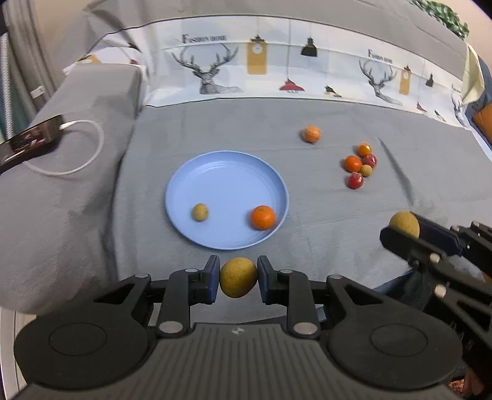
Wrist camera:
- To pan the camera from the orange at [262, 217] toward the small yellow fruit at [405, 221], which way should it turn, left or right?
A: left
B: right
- B
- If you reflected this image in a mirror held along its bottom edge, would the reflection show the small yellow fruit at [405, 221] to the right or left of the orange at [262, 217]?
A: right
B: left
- A
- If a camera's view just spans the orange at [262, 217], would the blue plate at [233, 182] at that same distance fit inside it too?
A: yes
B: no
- B
